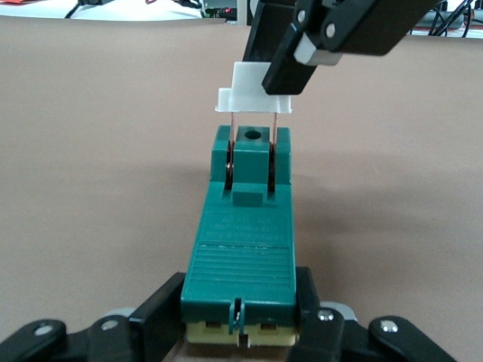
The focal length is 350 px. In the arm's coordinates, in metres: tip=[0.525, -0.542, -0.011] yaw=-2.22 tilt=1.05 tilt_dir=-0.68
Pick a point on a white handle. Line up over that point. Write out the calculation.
White handle: at (254, 88)
Spot straight below the gripper: (240, 286)
Error right in the image ≈ 0.003 m
Error up in the image ≈ 0.062 m
Image right, in the arm's axes = (cos(yaw), sin(yaw)) = (cos(-2.22), sin(-2.22)) = (-0.605, -0.797)
Image up, in the arm's axes = (-sin(yaw), cos(yaw)) = (0.797, -0.605)
Move = error right * image right + error up * image up = 0.003 * (-0.605, -0.797) + 0.062 * (0.797, -0.605) = (0.048, -0.040) m
Goal = tip + move = (0.525, -0.542) + (0.048, -0.040) = (0.573, -0.582) m
Length of the move = sqrt(0.048^2 + (-0.040)^2) = 0.062 m
Lined up already (within 0.02 m)? 0.062 >= 0.02, so no
